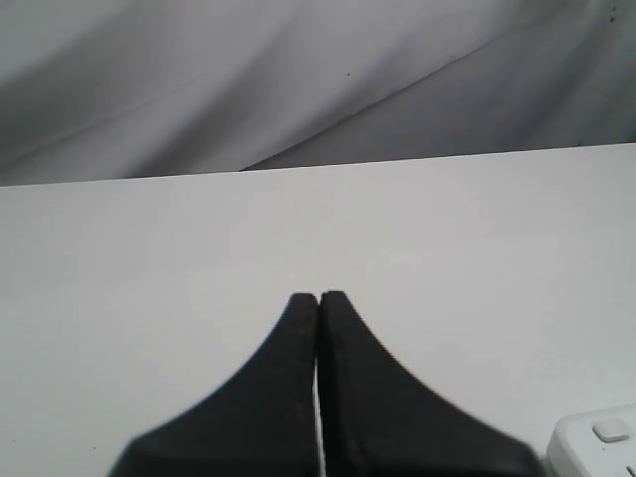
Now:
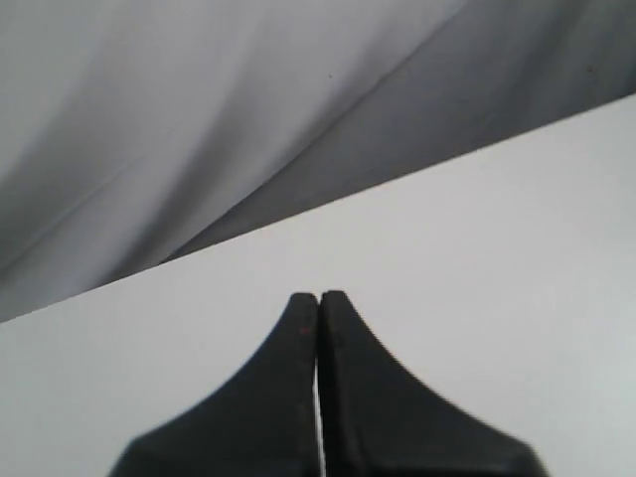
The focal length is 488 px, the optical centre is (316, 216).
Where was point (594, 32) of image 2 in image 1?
[591, 107]
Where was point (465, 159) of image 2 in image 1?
[454, 157]
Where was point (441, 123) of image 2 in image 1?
[438, 153]
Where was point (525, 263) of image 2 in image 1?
[490, 227]
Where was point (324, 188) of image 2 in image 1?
hidden
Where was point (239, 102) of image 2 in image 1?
[260, 74]
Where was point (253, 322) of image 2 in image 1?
[223, 228]
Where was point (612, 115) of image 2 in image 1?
[594, 150]
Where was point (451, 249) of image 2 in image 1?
[425, 210]
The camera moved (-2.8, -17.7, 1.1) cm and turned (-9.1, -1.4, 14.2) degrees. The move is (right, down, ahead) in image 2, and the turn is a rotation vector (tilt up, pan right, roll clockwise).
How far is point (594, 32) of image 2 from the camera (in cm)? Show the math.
Match in image 1: (591, 107)
Lens distortion: small
Corrected for the turn = (591, 107) rotated by (9.1, 1.4, -14.2) degrees = (577, -52)
Parallax in y = -52 - 32 = -84 px
Pixels from centre = -52 - 216 = -268 px
Depth = (focal length * move down - pixels from centre * move ahead) / parallax = (488 * (-17.7) - (-268) * 1.1) / (-84) = (-8637.6 - (-294.8)) / (-84) = -8342.8 / (-84) = 99.3 cm
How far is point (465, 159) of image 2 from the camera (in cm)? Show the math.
Match in image 1: (454, 157)
Lens distortion: small
Corrected for the turn = (454, 157) rotated by (9.1, 1.4, -14.2) degrees = (443, 41)
Parallax in y = 41 - 159 = -118 px
Pixels from centre = 41 - 216 = -175 px
Depth = (focal length * move down - pixels from centre * move ahead) / parallax = (488 * (-17.7) - (-175) * 1.1) / (-118) = (-8637.6 - (-192.5)) / (-118) = -8445.1 / (-118) = 71.6 cm
